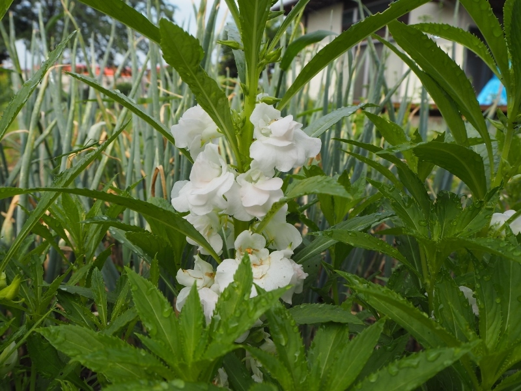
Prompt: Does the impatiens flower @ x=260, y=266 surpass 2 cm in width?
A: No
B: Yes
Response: B: Yes

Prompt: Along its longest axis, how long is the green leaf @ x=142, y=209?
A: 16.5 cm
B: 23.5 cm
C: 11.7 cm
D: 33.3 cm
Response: C: 11.7 cm

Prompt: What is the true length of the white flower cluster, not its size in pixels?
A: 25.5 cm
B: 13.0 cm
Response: B: 13.0 cm

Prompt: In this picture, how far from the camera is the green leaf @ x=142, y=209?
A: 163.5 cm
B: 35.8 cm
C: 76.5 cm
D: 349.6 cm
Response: B: 35.8 cm

